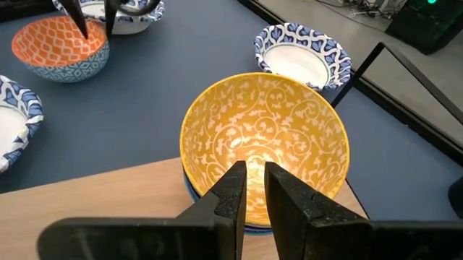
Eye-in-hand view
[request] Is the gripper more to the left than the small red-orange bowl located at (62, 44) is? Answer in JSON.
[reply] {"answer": false}
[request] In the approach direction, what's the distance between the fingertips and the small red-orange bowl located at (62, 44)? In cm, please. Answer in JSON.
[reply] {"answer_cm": 31.0}
